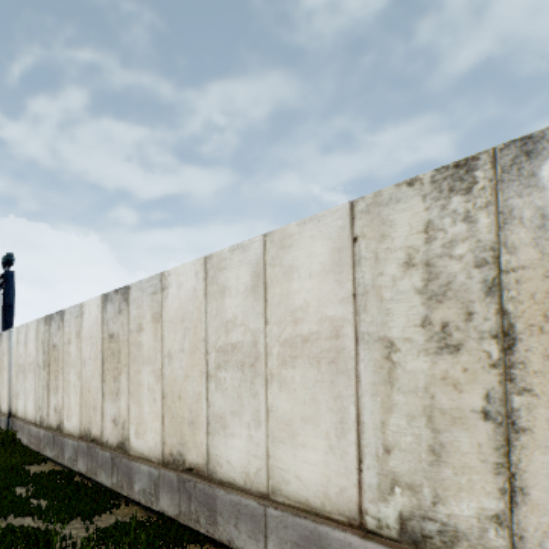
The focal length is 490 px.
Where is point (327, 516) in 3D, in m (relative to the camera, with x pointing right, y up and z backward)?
(0.50, -2.29, -4.46)

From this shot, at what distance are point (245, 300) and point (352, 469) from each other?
2288 millimetres

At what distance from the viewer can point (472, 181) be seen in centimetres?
396

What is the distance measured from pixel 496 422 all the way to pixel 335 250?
6.70ft

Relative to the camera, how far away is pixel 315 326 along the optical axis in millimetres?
4899

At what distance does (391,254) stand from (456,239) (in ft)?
1.82

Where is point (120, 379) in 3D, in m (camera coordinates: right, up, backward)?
(-2.73, -1.86, -8.20)

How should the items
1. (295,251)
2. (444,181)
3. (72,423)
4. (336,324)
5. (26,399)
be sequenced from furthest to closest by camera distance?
1. (26,399)
2. (72,423)
3. (295,251)
4. (336,324)
5. (444,181)

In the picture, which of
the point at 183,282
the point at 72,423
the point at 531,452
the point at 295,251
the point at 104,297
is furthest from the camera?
the point at 72,423

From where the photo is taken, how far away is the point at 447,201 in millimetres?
4072

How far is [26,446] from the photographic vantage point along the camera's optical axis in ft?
42.0

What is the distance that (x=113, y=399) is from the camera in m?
8.38

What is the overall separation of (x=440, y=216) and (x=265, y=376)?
94.6 inches

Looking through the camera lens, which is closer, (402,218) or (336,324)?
(402,218)

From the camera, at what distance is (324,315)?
4.83 m

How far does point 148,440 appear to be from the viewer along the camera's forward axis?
723 centimetres

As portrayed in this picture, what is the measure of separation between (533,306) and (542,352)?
303 millimetres

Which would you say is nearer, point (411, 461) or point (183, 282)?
point (411, 461)

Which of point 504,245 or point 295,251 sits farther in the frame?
point 295,251

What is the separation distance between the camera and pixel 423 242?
164 inches

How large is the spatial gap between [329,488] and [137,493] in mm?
4152

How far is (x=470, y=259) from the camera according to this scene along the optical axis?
387cm

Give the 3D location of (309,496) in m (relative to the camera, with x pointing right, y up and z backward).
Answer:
(0.34, -2.19, -4.66)
